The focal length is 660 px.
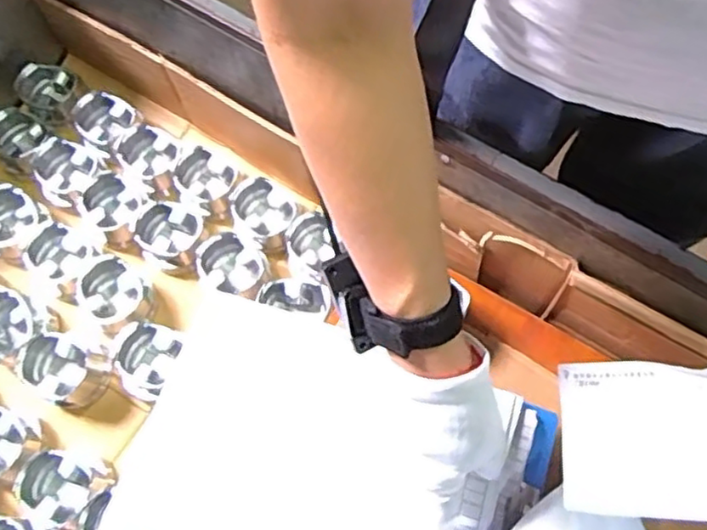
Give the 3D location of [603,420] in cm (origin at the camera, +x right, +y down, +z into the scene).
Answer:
(17.2, 10.7, 44.4)

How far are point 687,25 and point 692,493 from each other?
0.922 ft

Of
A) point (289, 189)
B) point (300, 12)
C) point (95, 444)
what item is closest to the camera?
point (300, 12)

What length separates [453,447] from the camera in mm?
428

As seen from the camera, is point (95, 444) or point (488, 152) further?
point (95, 444)

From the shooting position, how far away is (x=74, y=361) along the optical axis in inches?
26.49

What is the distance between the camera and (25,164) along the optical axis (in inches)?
30.79

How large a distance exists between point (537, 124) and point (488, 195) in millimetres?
90

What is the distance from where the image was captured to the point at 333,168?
34.9cm

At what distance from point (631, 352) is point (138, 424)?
0.490m

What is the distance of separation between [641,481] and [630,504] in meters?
0.017

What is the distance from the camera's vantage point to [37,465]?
2.069ft

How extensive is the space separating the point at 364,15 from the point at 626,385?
300 mm

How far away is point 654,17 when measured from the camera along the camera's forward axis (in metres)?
0.322

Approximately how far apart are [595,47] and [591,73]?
1.20 inches

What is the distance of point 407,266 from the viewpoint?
1.243 ft

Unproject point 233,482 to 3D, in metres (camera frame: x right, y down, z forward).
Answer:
(-0.114, 0.207, 0.625)

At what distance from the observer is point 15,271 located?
0.762 m

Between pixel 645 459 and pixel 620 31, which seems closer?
pixel 620 31

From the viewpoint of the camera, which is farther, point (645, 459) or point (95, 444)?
point (95, 444)

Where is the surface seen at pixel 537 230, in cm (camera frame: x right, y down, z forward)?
(15.7, -2.9, 55.2)

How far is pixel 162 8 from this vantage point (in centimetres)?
64.6

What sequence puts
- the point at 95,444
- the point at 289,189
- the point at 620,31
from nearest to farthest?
the point at 620,31
the point at 95,444
the point at 289,189
